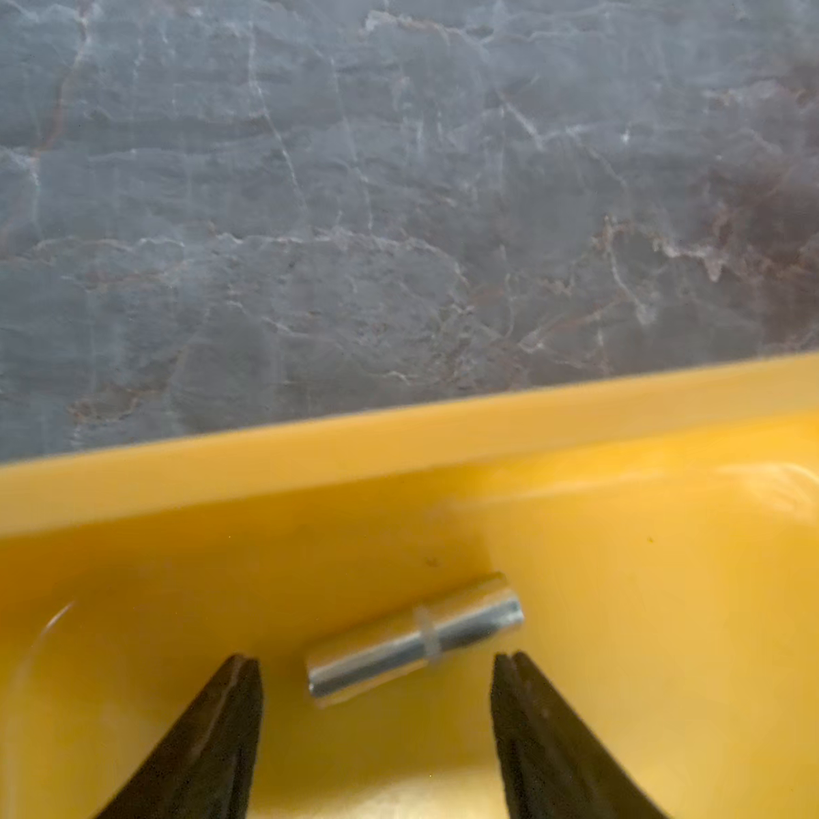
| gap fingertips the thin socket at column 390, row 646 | 6 millimetres |
